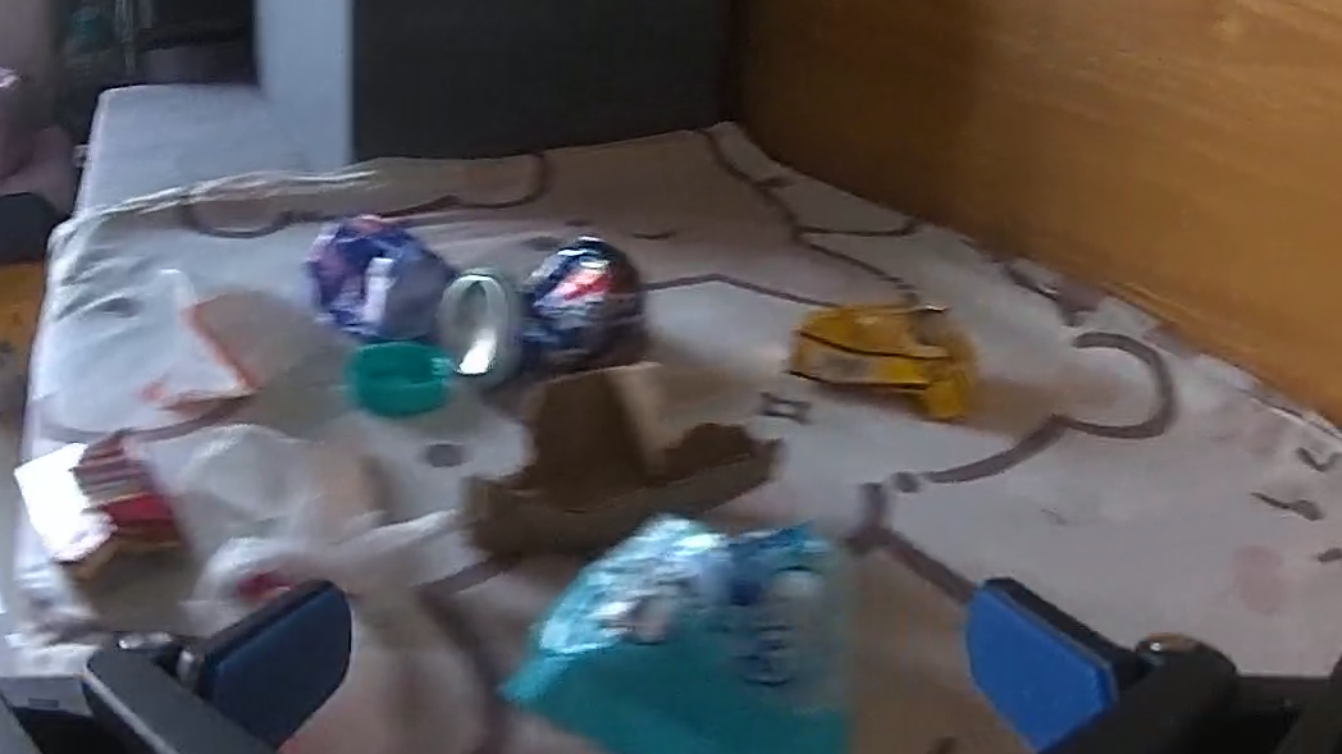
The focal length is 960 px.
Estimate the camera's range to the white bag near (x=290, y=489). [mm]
324
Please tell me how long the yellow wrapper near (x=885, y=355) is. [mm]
95
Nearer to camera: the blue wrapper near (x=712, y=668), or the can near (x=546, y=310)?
blue wrapper
